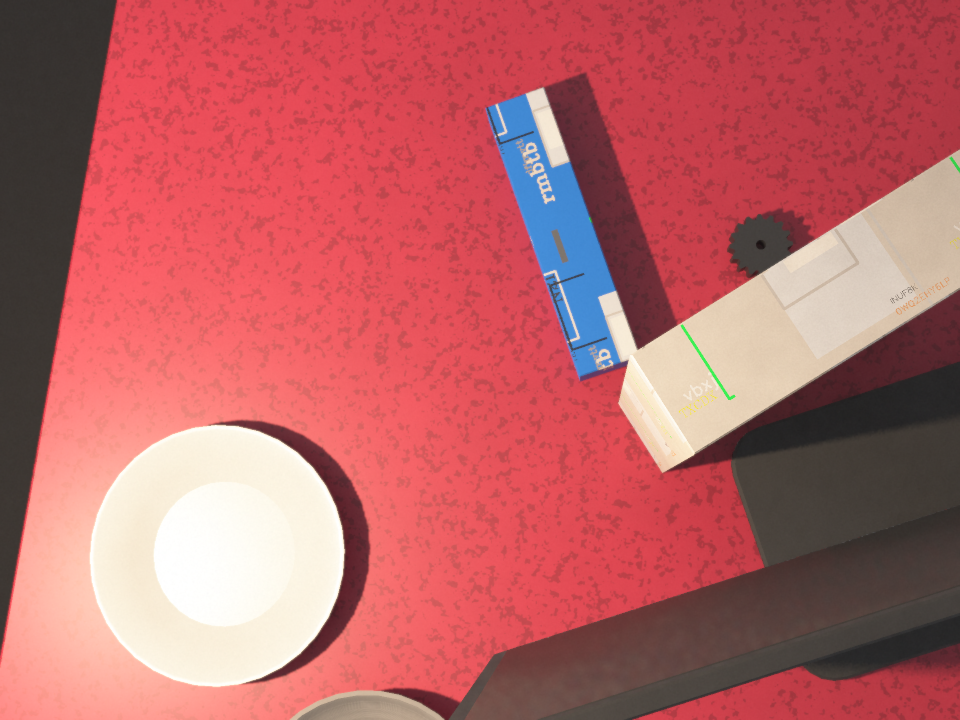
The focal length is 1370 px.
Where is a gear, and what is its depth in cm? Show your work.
Pixel: (760, 236)
Opposite edges: (730, 260), (781, 227)
Apparent size = √((781 - 730)² + (260 - 227)²) = 61 px
Physical size ≈ 4.0 cm
Distance from the camera = focal length × physical size / apparent size = 1370 × 4.0 / 61 = 89.8 cm
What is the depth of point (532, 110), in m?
0.905
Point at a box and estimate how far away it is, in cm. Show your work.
Pixel: (562, 234)
Opposite edges: (514, 97), (610, 370)
Apparent size = √((610 - 514)² + (370 - 97)²) = 289 px
Physical size ≈ 19.3 cm
Distance from the camera = focal length × physical size / apparent size = 1370 × 19.3 / 289 = 91.5 cm
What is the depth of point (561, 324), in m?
0.888
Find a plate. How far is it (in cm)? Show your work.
Pixel: (217, 555)
Opposite edges: (114, 632), (320, 478)
Apparent size = √((320 - 114)² + (632 - 478)²) = 257 px
Physical size ≈ 17.0 cm
Distance from the camera = focal length × physical size / apparent size = 1370 × 17.0 / 257 = 90.6 cm
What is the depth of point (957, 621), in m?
0.871
